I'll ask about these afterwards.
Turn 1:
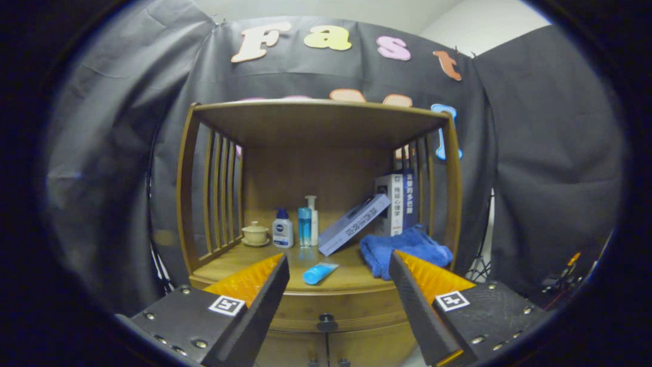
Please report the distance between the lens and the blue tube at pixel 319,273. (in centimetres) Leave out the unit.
34.1
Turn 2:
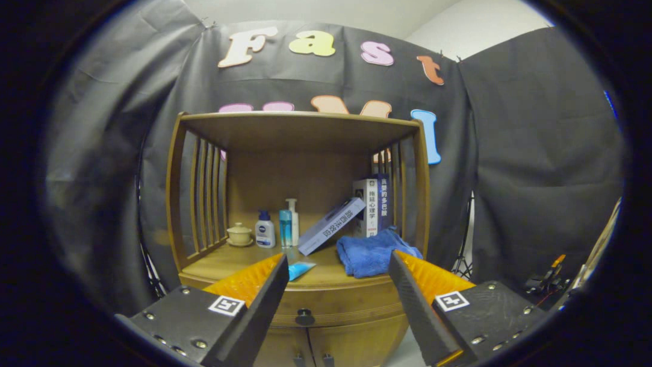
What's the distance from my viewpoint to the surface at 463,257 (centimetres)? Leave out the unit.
94.4
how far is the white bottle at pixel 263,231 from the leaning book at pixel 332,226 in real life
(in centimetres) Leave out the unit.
22.3
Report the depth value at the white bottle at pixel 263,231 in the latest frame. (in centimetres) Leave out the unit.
59.0
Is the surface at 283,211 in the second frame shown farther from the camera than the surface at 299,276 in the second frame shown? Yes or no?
Yes.
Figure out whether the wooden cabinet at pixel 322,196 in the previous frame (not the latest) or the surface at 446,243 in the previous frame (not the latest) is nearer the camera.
surface at 446,243 in the previous frame (not the latest)
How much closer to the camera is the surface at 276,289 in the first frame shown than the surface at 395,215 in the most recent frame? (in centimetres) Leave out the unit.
41.7
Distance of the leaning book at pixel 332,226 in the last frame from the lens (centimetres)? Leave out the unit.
53.9
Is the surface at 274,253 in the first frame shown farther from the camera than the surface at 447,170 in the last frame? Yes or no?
No.
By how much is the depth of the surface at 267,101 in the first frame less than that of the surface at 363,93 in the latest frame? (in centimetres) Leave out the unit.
41.4
